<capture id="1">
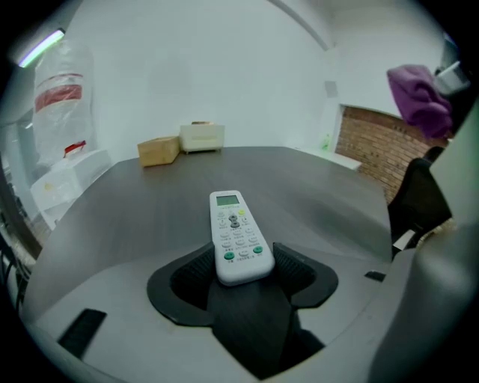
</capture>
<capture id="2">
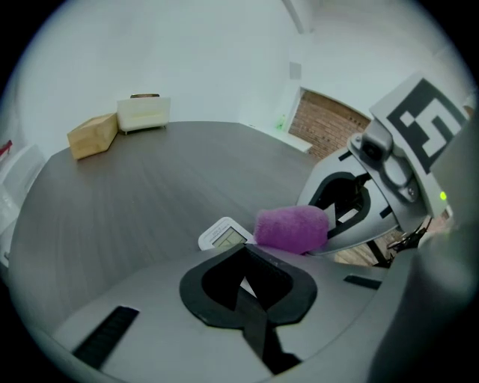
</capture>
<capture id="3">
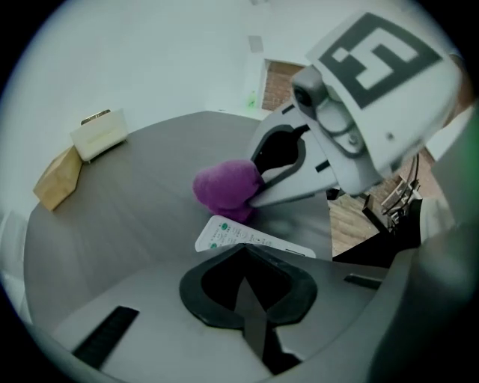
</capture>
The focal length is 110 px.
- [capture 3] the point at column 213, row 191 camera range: 4.7 inches
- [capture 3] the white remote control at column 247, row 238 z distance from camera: 4.4 inches
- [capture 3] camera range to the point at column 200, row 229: 5.4 inches
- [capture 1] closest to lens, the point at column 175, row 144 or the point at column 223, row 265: the point at column 223, row 265
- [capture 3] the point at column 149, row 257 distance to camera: 3.9 inches
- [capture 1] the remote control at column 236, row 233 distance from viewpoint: 3.9 inches
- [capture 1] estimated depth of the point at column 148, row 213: 5.7 inches
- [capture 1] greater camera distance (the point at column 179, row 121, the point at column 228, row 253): the point at column 179, row 121
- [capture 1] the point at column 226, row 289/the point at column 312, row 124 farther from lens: the point at column 312, row 124
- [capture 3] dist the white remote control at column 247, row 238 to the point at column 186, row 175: 6.5 inches
